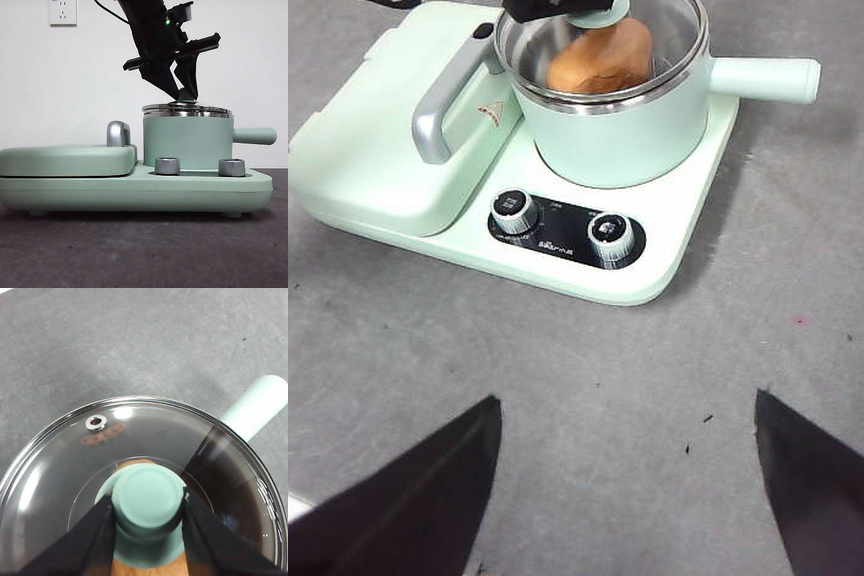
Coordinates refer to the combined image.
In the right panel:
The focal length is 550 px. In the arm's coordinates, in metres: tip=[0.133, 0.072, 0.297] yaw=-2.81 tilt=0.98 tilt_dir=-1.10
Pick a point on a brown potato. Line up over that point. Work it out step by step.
Brown potato: at (604, 60)
Where the gripper would land: (712, 572)
Offset right in the picture ≈ -0.042 m
Offset up in the picture ≈ 0.323 m
Picture right, in the arm's axes = (cos(yaw), sin(yaw)) = (cos(-2.81), sin(-2.81)) = (-0.946, -0.326)
Picture up, in the arm's axes = (-sin(yaw), cos(yaw)) = (0.326, -0.946)
Move = offset right × picture right + offset up × picture up = -0.042 × (-0.946, -0.326) + 0.323 × (0.326, -0.946) = (0.145, -0.292) m
Goal = tip + move = (0.133, 0.072) + (0.145, -0.292) = (0.278, -0.220) m
Length of the move = √(0.145² + (-0.292)²) = 0.326 m
Lined up to begin with (within 0.02 m)? 0.326 ≥ 0.02, so no
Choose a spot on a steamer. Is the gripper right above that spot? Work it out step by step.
Steamer: at (615, 127)
Where the gripper would land: (712, 572)
Offset right in the picture ≈ -0.037 m
Offset up in the picture ≈ 0.267 m
Picture right, in the arm's axes = (cos(yaw), sin(yaw)) = (cos(-2.81), sin(-2.81)) = (-0.946, -0.326)
Picture up, in the arm's axes = (-sin(yaw), cos(yaw)) = (0.326, -0.946)
Move = offset right × picture right + offset up × picture up = -0.037 × (-0.946, -0.326) + 0.267 × (0.326, -0.946) = (0.122, -0.241) m
Goal = tip + move = (0.133, 0.072) + (0.122, -0.241) = (0.255, -0.169) m
Length of the move = √(0.122² + (-0.241)²) = 0.270 m
Lined up (within 0.02 m)? 0.270 ≥ 0.02, so no
